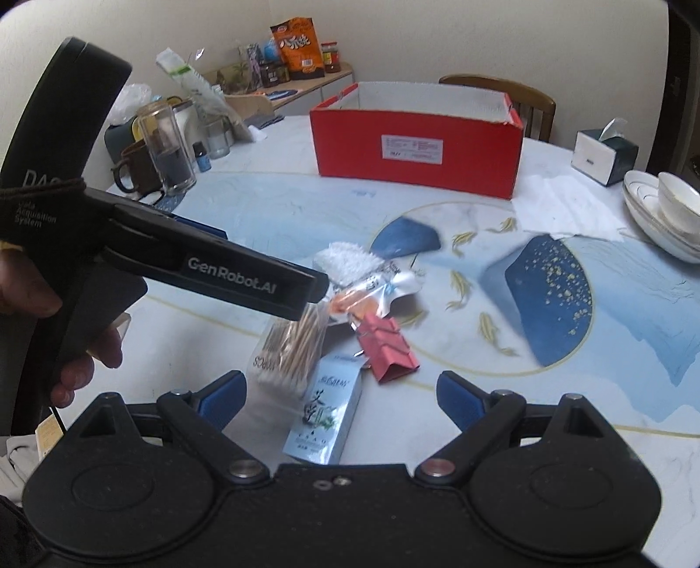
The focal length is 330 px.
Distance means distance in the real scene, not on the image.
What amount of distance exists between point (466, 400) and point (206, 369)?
229mm

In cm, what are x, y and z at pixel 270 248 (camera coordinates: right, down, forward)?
(-8.4, -5.7, 36.3)

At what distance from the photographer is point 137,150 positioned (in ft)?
1.552

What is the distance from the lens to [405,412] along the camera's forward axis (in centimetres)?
22.0

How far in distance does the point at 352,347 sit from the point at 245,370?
0.091m

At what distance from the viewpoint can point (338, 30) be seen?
0.983 metres

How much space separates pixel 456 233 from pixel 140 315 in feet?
1.207

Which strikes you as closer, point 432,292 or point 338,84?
point 432,292

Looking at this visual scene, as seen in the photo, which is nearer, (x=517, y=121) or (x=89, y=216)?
(x=89, y=216)

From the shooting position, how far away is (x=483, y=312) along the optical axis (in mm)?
271

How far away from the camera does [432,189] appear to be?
0.416 meters

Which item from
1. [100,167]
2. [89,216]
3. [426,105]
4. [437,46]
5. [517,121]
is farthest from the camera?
[437,46]

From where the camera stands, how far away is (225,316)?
11.84 inches

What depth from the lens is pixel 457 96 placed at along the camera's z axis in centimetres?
46.9

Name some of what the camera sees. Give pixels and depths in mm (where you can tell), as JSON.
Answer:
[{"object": "pale blue box", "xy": [324, 420], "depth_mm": 187}, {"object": "brown mug", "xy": [134, 166], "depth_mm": 495}, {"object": "glass jar", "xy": [169, 149]}, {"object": "orange snack bag", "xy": [298, 46], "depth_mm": 923}, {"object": "small blue bottle", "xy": [202, 157], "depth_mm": 542}, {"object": "red binder clip", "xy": [387, 345], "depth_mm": 233}]

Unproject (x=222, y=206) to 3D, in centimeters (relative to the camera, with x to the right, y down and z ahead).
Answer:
(-18.3, -13.9, 45.3)

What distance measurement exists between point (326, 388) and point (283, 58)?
4.158 feet

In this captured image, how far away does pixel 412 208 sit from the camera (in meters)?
0.388
